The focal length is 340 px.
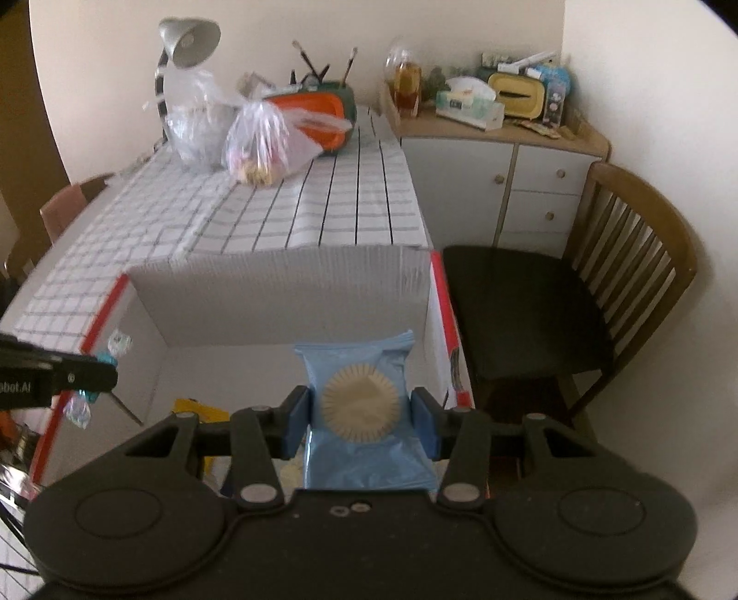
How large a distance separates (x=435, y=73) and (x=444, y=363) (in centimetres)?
91.6

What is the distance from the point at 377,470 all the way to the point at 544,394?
1097 mm

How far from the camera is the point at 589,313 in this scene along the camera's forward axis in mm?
755

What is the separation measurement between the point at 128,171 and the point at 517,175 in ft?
3.454

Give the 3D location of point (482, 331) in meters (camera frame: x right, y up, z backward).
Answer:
(0.264, -0.038, -0.728)

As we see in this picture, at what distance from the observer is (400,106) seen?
2.438ft

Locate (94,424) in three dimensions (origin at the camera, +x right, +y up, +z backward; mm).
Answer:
(-213, -88, -200)

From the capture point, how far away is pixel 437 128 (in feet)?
2.348

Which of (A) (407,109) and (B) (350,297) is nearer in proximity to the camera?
(B) (350,297)

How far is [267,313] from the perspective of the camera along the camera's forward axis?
29.9cm

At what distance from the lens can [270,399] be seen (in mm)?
290

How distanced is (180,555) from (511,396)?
112.3cm

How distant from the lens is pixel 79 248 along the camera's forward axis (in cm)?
49.7

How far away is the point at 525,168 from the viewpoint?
74.1 cm

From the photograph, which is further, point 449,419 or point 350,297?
point 350,297

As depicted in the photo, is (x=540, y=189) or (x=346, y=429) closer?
(x=346, y=429)

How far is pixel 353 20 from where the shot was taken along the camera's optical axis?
705 mm
